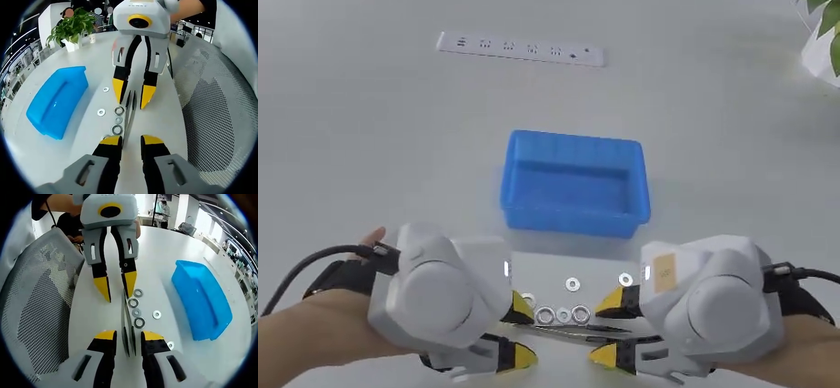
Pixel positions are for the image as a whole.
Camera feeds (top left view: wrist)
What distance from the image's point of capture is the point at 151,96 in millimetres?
138

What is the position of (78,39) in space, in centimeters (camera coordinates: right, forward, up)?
(-36.5, 41.2, 40.4)

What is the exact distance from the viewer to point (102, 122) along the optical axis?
0.455 ft

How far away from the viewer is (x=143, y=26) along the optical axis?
7.3 centimetres

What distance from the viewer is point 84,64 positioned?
285 millimetres

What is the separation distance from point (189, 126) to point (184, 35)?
5780 mm

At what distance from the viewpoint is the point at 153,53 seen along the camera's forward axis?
4.53 inches

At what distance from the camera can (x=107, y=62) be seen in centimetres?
28.2

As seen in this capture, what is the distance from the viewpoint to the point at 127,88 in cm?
19.5

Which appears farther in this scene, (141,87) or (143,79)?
(143,79)

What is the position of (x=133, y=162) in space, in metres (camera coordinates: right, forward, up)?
(0.004, 0.097, -0.094)

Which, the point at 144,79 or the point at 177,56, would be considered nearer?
the point at 144,79

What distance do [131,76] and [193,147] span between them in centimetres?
22.5

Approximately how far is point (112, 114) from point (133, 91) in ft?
0.225

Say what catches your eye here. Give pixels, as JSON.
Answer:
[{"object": "mesh chair", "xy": [214, 101]}]

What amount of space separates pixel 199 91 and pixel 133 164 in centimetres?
20.3

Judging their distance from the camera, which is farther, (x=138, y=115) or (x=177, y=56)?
(x=177, y=56)

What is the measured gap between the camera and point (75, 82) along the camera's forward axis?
0.147 meters
